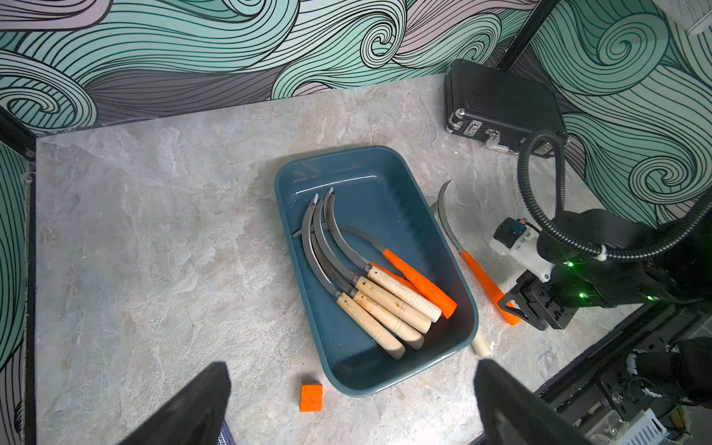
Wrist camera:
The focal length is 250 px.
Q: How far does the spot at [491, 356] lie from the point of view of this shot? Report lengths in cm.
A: 42.4 cm.
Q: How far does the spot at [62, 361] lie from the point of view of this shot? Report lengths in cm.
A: 32.8 cm.
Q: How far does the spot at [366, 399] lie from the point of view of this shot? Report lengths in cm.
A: 36.8 cm.
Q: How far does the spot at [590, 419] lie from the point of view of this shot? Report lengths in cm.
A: 40.7 cm.
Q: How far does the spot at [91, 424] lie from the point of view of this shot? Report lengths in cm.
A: 30.9 cm.
